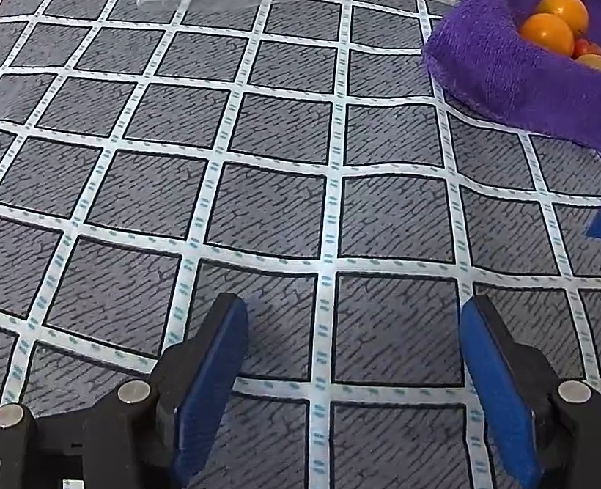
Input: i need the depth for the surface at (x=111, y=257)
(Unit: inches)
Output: Looks like 5.2 in.
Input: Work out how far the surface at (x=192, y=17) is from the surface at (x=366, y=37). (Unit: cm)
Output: roughly 8.8 cm
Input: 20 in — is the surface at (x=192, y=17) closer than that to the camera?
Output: Yes
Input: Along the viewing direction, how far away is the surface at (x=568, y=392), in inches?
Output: 2.8 in from the camera.
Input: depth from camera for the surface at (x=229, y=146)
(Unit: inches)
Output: Looks like 6.3 in.
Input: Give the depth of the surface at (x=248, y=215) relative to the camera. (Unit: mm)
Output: Maybe 144 mm.
